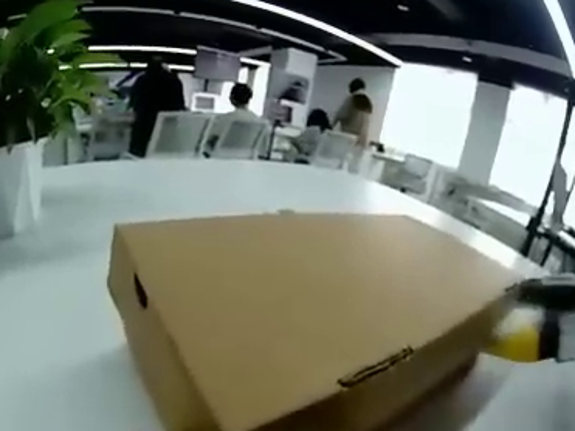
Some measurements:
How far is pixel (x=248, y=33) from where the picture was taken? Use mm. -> Roughly 5264 mm.
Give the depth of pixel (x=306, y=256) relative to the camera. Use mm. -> Roughly 172 mm.
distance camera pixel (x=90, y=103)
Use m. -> Roughly 0.383 m.
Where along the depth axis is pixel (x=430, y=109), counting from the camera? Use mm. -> Roughly 4726 mm.
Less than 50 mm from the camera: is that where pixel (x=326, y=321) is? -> No.
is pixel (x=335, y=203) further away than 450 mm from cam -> Yes.
